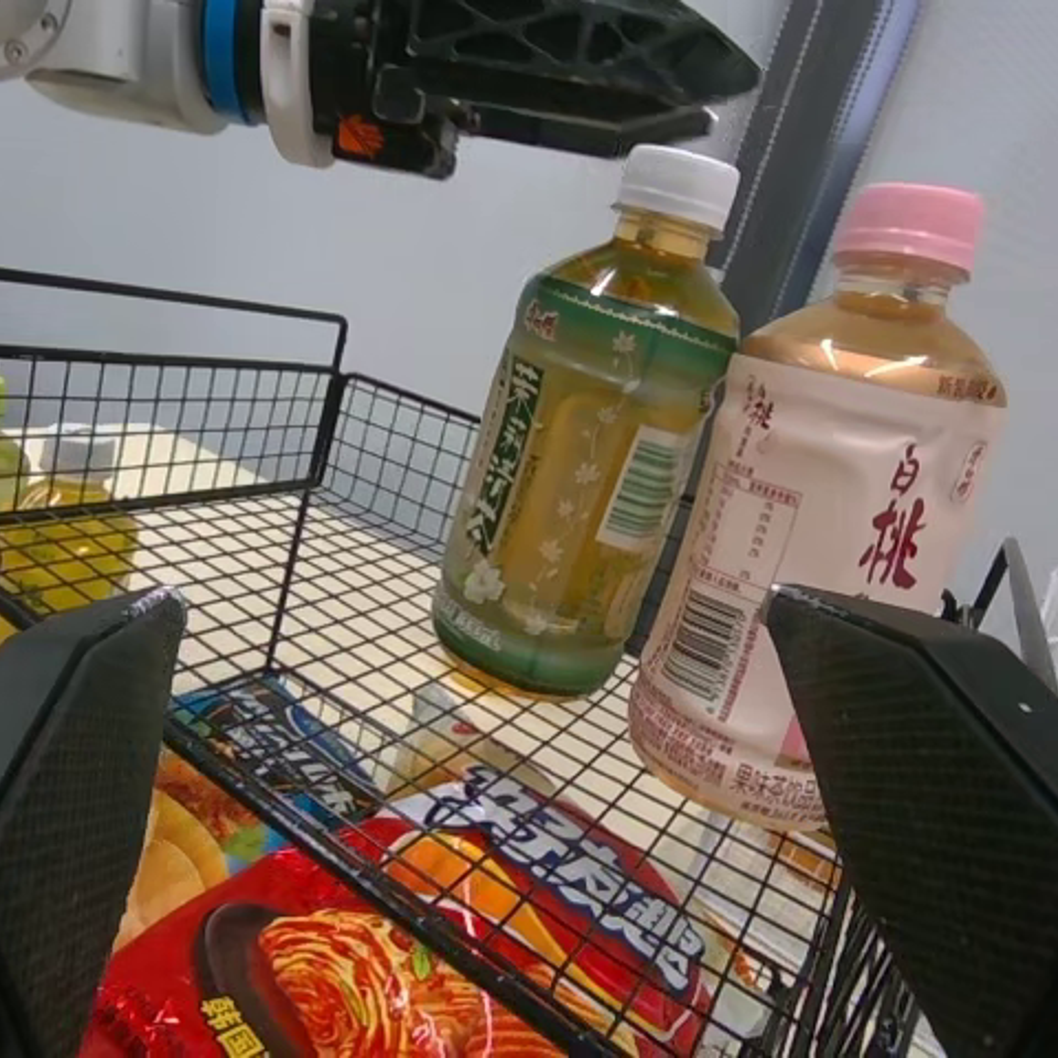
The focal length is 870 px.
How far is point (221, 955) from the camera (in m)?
0.23
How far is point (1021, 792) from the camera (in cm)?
6.3
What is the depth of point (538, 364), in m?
0.22
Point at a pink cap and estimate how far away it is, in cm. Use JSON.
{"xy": [891, 219], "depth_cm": 18.3}
